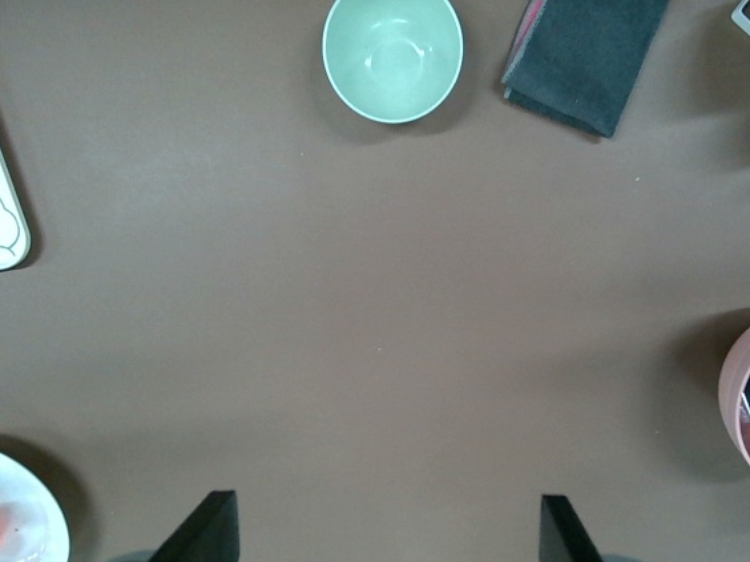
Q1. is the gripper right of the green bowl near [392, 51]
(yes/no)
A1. Yes

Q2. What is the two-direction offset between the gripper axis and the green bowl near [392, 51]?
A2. The alignment correction needed for the green bowl near [392, 51] in the tool frame is 0.018 m left and 0.272 m up.

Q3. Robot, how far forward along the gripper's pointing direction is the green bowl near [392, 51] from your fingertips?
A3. Depth-wise, along the approach, the green bowl near [392, 51] lies in front of the fingers by 0.346 m.

